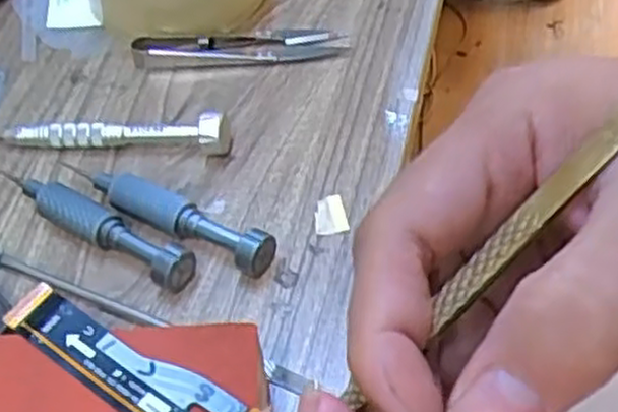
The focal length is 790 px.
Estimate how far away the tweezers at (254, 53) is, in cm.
39.3
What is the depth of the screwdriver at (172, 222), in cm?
32.4
